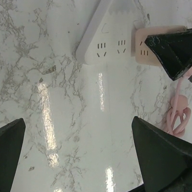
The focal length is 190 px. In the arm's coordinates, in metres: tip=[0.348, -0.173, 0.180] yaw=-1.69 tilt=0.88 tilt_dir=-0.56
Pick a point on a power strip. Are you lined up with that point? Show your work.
Power strip: pixel (108, 39)
Going straight down, the gripper lands at: (31, 101)
Gap right in the picture: about 0.118 m
Gap up in the picture: about 0.098 m
Picture right, in the arm's axes = (cos(yaw), sin(yaw)) = (cos(-1.69), sin(-1.69)) = (-0.119, -0.993)
Picture up, in the arm's axes = (-sin(yaw), cos(yaw)) = (0.993, -0.119)
Move = gap right * picture right + gap up * picture up = 0.118 * (-0.119, -0.993) + 0.098 * (0.993, -0.119) = (0.083, -0.129) m
New position = tip + move = (0.348, -0.173) + (0.083, -0.129) = (0.431, -0.302) m
Length of the move = sqrt(0.083^2 + (-0.129)^2) = 0.153 m
Lined up (within 0.02 m)? 0.153 >= 0.02, so no
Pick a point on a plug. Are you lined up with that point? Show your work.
Plug: pixel (149, 51)
Going straight down, the gripper lands at: (31, 101)
Gap right in the picture: about 0.166 m
Gap up in the picture: about 0.076 m
Picture right, in the arm's axes = (cos(yaw), sin(yaw)) = (cos(-1.69), sin(-1.69)) = (-0.119, -0.993)
Picture up, in the arm's axes = (-sin(yaw), cos(yaw)) = (0.993, -0.119)
Move = gap right * picture right + gap up * picture up = 0.166 * (-0.119, -0.993) + 0.076 * (0.993, -0.119) = (0.056, -0.174) m
New position = tip + move = (0.348, -0.173) + (0.056, -0.174) = (0.404, -0.347) m
Length of the move = sqrt(0.056^2 + (-0.174)^2) = 0.183 m
Lined up (within 0.02 m)? 0.183 >= 0.02, so no
